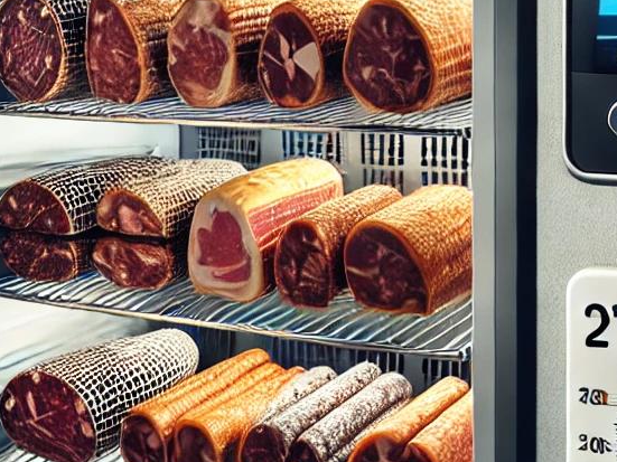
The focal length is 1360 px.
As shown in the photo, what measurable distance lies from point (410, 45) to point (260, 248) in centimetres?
39

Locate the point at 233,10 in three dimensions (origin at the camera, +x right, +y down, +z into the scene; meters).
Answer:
(-0.11, -0.32, 1.98)

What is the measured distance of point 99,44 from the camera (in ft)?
6.86

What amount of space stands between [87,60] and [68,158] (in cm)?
35

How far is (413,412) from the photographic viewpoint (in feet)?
6.53

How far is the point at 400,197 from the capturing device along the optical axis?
2.17m

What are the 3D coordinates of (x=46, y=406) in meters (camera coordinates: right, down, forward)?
(-0.41, 0.28, 2.12)

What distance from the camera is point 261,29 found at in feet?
6.66

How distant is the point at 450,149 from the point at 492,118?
785 millimetres

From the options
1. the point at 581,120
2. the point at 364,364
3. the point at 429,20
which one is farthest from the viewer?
the point at 364,364

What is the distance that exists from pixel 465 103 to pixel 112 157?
808 millimetres

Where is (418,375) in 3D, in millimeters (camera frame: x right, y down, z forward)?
(187, 249, 2365)

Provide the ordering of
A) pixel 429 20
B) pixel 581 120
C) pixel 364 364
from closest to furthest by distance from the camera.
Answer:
pixel 581 120, pixel 429 20, pixel 364 364

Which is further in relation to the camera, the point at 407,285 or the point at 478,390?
the point at 407,285

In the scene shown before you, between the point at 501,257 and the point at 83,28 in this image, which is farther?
the point at 83,28

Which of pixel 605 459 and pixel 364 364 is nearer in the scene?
pixel 605 459

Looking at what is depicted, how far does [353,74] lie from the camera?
188cm

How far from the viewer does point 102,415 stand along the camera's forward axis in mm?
2101

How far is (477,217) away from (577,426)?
0.26m

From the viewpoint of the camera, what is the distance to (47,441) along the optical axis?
212 cm

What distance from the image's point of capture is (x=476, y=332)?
159cm

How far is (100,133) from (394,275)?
839 mm

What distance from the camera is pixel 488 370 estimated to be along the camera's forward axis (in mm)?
1569
